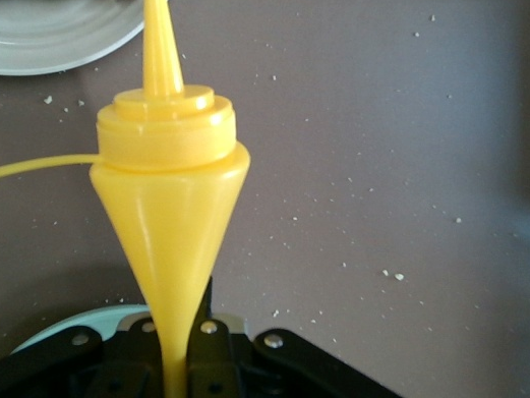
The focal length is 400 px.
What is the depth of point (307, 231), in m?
0.32
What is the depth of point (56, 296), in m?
0.26
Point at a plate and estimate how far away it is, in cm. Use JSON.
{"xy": [33, 34], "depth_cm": 22.0}
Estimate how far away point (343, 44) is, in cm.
28.9
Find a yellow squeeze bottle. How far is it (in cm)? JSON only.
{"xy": [168, 174], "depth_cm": 10.1}
